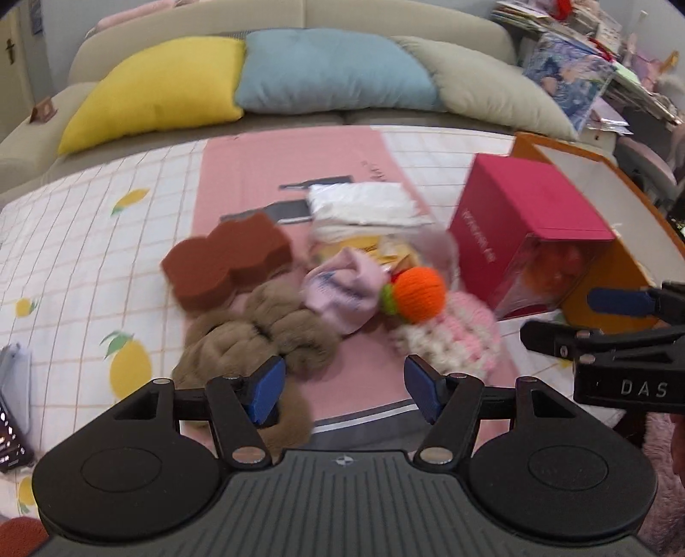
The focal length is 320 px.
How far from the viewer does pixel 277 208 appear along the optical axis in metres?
0.38

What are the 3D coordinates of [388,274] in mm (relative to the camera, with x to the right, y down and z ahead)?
(37, -11, 267)

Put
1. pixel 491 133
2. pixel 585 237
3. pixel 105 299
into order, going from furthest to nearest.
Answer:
pixel 491 133 > pixel 105 299 > pixel 585 237

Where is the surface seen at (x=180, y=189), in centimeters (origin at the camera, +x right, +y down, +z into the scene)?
(-23.1, -13.7, 39.3)

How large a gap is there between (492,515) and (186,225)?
39.4cm

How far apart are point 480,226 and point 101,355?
15.10 inches

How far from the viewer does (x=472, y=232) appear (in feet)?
0.96

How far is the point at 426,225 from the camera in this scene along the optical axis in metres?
0.32

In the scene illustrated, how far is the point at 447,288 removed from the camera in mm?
315

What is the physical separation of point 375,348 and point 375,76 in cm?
53.4

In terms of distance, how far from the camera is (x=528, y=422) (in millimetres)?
65

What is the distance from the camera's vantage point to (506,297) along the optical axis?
10.62 inches

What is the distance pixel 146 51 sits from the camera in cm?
55.4

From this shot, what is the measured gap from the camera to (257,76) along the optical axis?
0.49 m

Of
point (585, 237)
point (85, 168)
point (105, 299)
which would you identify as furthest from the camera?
point (85, 168)

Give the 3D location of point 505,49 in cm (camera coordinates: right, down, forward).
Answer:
(76.0, -112.1, 105.4)

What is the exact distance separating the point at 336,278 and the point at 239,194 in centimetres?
22.9

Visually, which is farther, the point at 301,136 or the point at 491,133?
the point at 491,133

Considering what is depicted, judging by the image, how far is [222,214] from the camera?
364 millimetres

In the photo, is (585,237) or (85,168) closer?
(585,237)

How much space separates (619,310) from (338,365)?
8.69 inches

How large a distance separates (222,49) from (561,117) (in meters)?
0.88

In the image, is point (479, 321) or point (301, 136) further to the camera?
point (301, 136)
